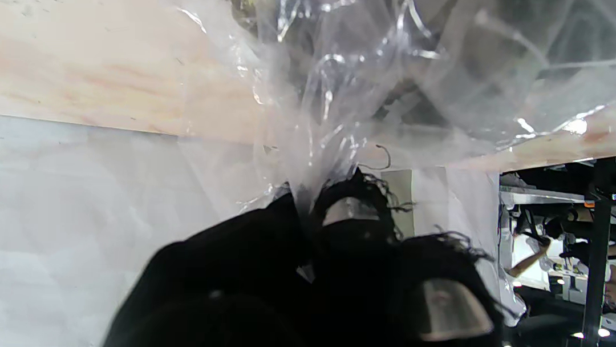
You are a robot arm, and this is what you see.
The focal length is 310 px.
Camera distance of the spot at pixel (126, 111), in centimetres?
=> 32.3
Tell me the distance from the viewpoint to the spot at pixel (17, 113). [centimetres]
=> 35.2
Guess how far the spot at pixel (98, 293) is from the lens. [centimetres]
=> 35.5
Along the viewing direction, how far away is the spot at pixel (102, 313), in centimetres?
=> 35.1
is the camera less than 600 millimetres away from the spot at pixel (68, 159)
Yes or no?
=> Yes.
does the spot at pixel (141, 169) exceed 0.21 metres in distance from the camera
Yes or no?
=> Yes.
